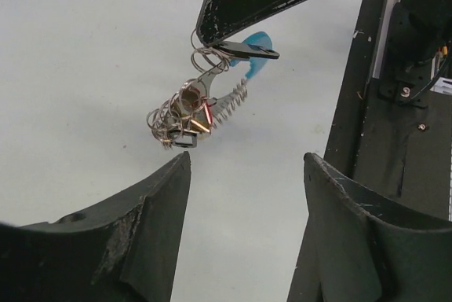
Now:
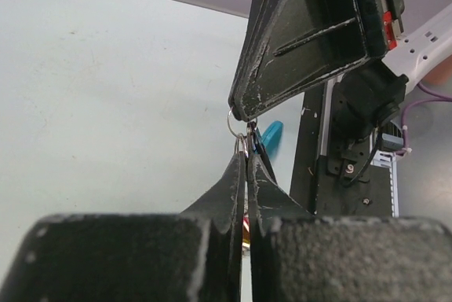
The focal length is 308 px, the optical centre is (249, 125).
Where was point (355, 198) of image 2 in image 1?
[409, 123]
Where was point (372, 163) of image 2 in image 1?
[432, 90]
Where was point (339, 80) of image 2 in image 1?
[400, 2]
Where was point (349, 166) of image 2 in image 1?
[405, 89]
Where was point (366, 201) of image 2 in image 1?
[421, 127]
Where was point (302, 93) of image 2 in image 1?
[356, 16]
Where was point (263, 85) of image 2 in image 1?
moved
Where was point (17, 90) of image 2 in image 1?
[68, 8]
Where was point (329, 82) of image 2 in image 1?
[388, 1]
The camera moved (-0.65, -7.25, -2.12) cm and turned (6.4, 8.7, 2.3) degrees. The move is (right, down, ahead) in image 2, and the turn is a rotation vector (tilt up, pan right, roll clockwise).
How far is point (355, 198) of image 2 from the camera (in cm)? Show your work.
In image 1: (409, 123)
Lens distortion: small
With the camera's turn undone = (409, 123) rotated by (-6.4, -8.7, -2.3) degrees = (355, 151)
Shift in y = 151 − 198 = -47 px
Pixels from centre = 151 − 125 = 26 px
Depth = (focal length × move down − pixels from centre × move ahead) ÷ shift = (308 × (-7.25) − 26 × (-2.12)) ÷ (-47) = (-2233 − (-55.12)) ÷ (-47) = -2177.88 ÷ (-47) = 46.3 cm
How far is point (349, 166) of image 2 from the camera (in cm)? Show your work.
In image 1: (405, 89)
Lens distortion: small
With the camera's turn undone = (405, 89) rotated by (-6.4, -8.7, -2.3) degrees = (348, 120)
Shift in y = 120 − 166 = -46 px
Pixels from centre = 120 − 125 = -5 px
Depth = (focal length × move down − pixels from centre × move ahead) ÷ shift = (308 × (-7.25) − (-5) × (-2.12)) ÷ (-46) = (-2233 − 10.6) ÷ (-46) = -2243.6 ÷ (-46) = 48.8 cm
